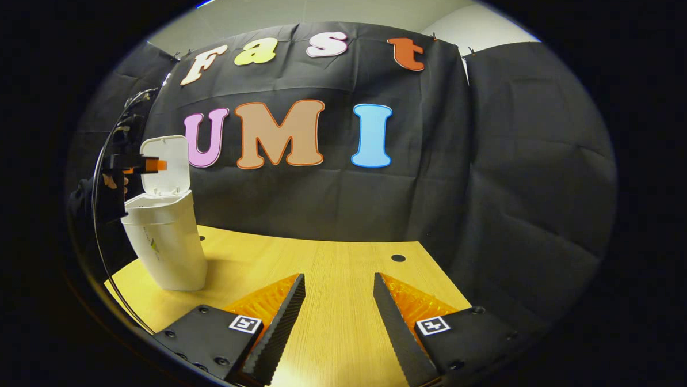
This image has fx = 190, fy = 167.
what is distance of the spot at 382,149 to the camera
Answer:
70.8 cm
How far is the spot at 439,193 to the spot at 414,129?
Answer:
32.3 cm
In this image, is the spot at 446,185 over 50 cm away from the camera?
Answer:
yep
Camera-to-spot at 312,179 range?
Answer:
72.1 cm
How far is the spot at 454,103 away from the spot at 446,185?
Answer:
43.8 cm
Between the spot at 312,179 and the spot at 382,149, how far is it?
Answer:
30.0 cm
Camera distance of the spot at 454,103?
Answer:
66.7 cm
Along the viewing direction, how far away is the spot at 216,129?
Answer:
63.8 cm
